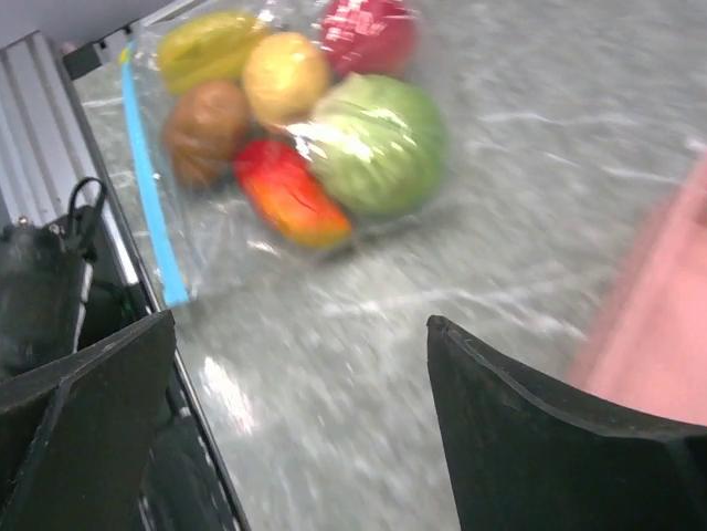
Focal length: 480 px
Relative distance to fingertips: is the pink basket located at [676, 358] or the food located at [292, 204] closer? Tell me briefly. Go with the food.
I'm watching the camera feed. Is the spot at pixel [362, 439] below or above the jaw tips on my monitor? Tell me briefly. In the shot, the spot at pixel [362, 439] is below the jaw tips.
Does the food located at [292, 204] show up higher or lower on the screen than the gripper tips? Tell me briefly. The food located at [292, 204] is higher in the photo.
